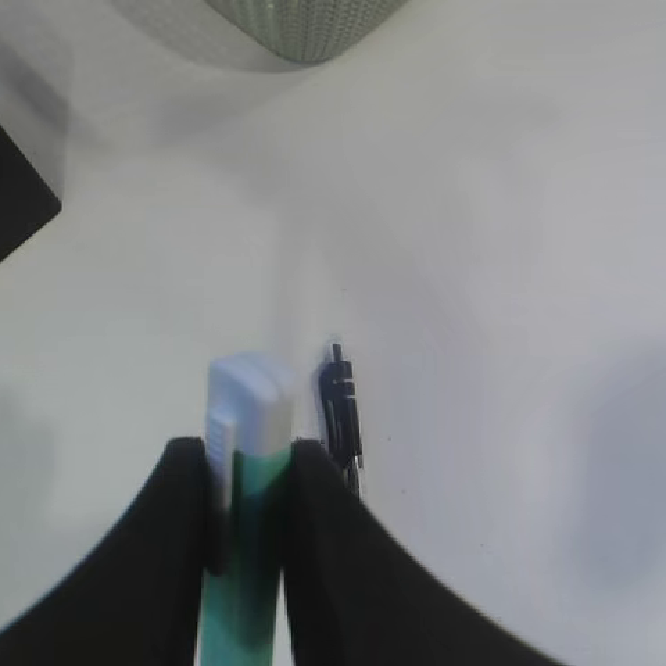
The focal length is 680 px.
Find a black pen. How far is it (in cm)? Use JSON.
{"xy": [335, 380], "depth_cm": 30.8}
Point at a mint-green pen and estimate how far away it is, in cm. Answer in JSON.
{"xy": [251, 387], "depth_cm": 9.9}
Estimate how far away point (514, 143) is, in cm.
33.8
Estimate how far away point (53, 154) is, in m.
0.355
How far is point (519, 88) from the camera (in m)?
0.345
